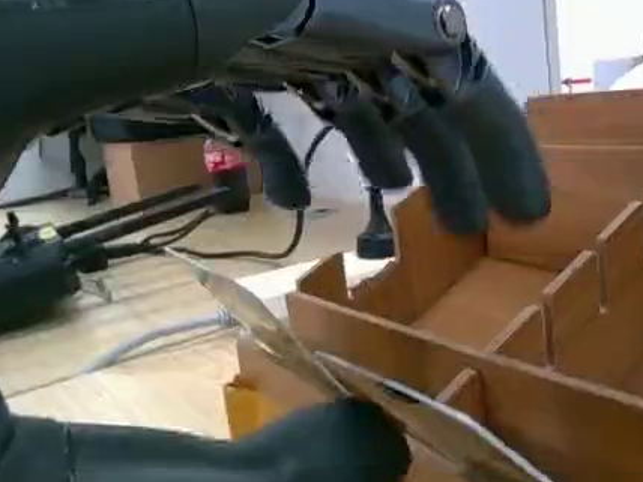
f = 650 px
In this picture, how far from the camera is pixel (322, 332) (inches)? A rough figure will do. 8 inches
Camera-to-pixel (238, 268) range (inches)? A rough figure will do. 24 inches
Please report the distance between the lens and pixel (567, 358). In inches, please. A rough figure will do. 6 inches
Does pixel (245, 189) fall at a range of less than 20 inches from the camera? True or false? false
